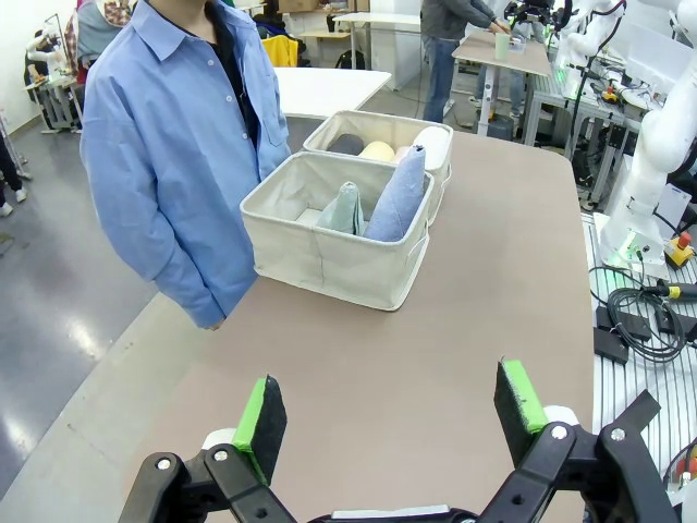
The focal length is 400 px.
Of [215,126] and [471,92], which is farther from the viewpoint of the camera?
[471,92]

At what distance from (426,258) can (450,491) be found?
418mm

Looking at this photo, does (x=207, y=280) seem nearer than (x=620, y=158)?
Yes

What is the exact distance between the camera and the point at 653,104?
177.7 cm

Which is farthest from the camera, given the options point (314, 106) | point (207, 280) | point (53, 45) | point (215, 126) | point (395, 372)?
point (53, 45)

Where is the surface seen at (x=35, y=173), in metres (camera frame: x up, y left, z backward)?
(0.983, 3.310, -3.176)

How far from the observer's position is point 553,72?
2.48 meters

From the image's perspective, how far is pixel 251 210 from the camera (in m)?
0.65

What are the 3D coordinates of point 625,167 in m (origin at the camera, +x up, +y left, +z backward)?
(0.585, -1.646, -1.869)

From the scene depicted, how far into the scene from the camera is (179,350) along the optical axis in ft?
5.33

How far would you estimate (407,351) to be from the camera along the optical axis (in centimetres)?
57.7

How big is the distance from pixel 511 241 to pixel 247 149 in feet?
1.84

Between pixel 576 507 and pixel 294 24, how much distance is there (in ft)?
15.67

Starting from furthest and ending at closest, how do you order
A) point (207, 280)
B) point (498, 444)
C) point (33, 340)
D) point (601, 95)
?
1. point (601, 95)
2. point (33, 340)
3. point (207, 280)
4. point (498, 444)

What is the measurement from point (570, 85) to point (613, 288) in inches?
84.40

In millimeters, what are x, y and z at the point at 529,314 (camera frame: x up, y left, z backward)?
(-81, -310, -617)

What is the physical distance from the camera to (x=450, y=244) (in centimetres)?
74.7

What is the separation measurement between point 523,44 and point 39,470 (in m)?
3.76

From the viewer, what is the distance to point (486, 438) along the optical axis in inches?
18.44

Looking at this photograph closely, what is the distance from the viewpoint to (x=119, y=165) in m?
0.57

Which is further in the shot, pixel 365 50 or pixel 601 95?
pixel 365 50

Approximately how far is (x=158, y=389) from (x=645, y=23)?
3476 mm

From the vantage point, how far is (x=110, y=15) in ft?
7.94
